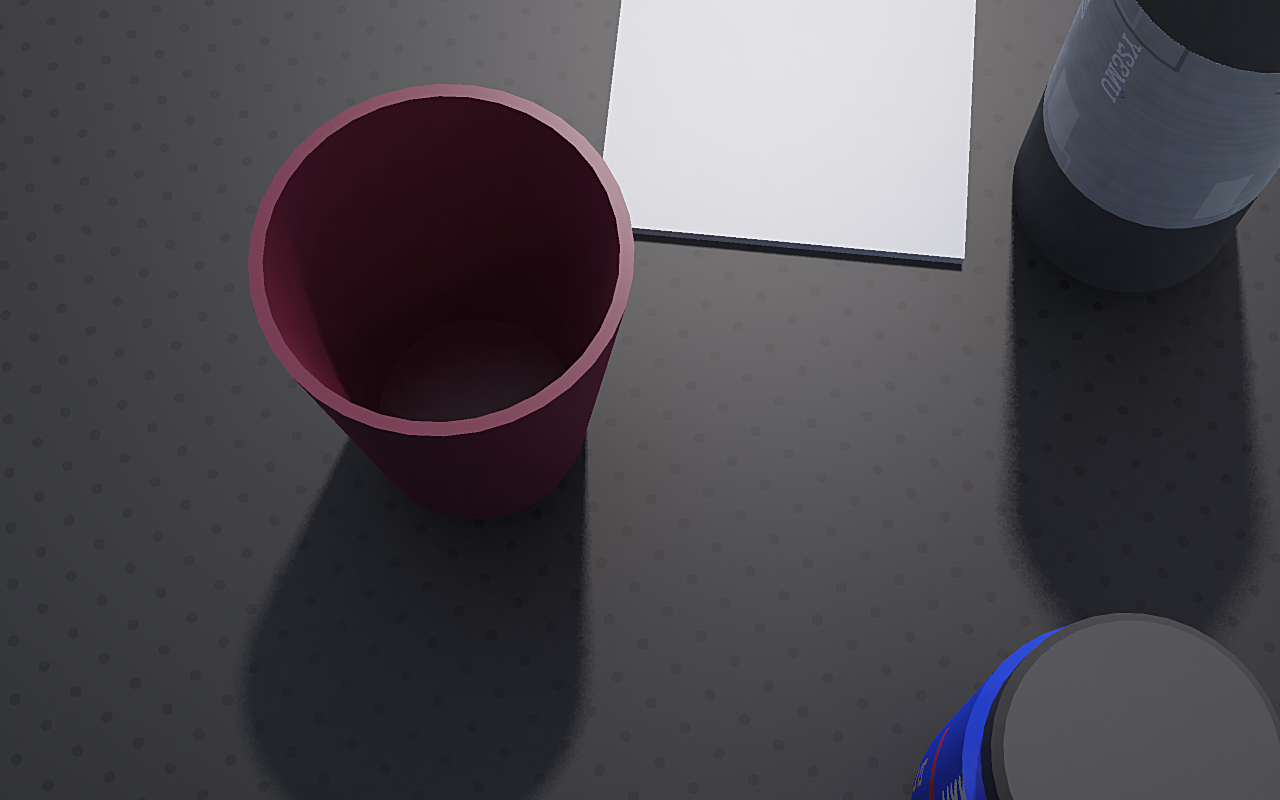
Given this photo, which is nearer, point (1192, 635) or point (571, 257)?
point (1192, 635)

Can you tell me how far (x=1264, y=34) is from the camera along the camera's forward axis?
37.3 centimetres

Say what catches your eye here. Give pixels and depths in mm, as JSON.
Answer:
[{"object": "cup", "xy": [447, 288], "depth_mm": 470}]

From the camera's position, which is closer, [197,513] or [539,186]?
[539,186]

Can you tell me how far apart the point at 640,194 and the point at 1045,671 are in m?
0.193

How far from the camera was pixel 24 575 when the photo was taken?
0.466m

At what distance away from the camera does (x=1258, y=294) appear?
494 mm

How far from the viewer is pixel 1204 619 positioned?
46.4 cm

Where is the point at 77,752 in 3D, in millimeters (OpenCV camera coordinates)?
(-136, 86, 451)

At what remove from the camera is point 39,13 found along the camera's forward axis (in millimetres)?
521

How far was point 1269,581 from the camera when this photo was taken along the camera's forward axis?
46.7cm

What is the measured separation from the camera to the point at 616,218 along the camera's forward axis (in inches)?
15.34

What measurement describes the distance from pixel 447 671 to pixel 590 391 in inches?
3.69

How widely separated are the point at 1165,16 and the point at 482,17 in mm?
207

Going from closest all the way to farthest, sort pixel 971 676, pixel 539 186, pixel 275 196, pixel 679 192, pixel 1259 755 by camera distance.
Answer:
1. pixel 1259 755
2. pixel 275 196
3. pixel 539 186
4. pixel 971 676
5. pixel 679 192

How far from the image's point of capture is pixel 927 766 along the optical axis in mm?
425

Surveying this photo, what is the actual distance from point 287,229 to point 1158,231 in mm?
212

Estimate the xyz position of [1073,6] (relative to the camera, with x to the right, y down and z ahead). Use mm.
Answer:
(122, -111, 524)
